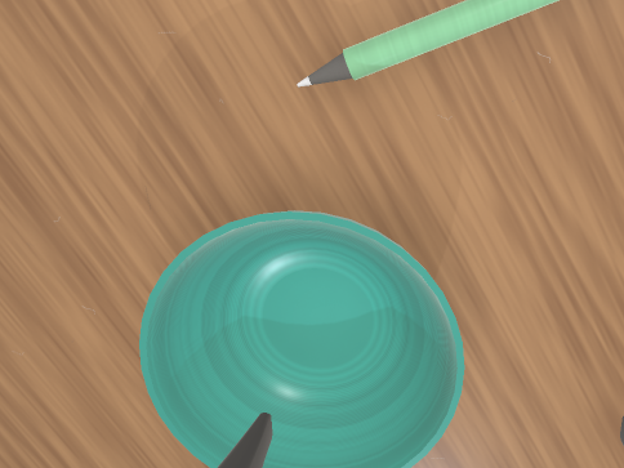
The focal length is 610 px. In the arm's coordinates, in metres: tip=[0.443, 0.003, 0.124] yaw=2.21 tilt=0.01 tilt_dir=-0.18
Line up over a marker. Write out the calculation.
Marker: pixel (472, 16)
Where the gripper would land: (433, 287)
Gap right in the picture ≈ 0.015 m
Gap up in the picture ≈ 0.100 m
Picture right, in the arm's axes = (cos(yaw), sin(yaw)) = (cos(2.21), sin(2.21)) = (-0.597, 0.803)
Picture up, in the arm's axes = (-sin(yaw), cos(yaw)) = (-0.803, -0.597)
Move = gap right × picture right + gap up × picture up = 0.015 × (-0.597, 0.803) + 0.100 × (-0.803, -0.597) = (-0.089, -0.048) m
New position = tip + move = (0.443, 0.003) + (-0.089, -0.048) = (0.354, -0.045) m
Distance to move = √((-0.089)² + (-0.048)²) = 0.101 m
Lined up before the move (within 0.02 m)? 0.101 ≥ 0.02, so no
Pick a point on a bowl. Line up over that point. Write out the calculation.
Bowl: pixel (303, 351)
Where the gripper would land: (433, 287)
Gap right in the picture ≈ -0.063 m
Gap up in the picture ≈ -0.054 m
Picture right, in the arm's axes = (cos(yaw), sin(yaw)) = (cos(2.21), sin(2.21)) = (-0.597, 0.803)
Picture up, in the arm's axes = (-sin(yaw), cos(yaw)) = (-0.803, -0.597)
Move = gap right × picture right + gap up × picture up = -0.063 × (-0.597, 0.803) + (-0.054) × (-0.803, -0.597) = (0.081, -0.018) m
New position = tip + move = (0.443, 0.003) + (0.081, -0.018) = (0.524, -0.015) m
Distance to move = √(0.081² + (-0.018)²) = 0.083 m
Lined up before the move (within 0.02 m)? 0.083 ≥ 0.02, so no
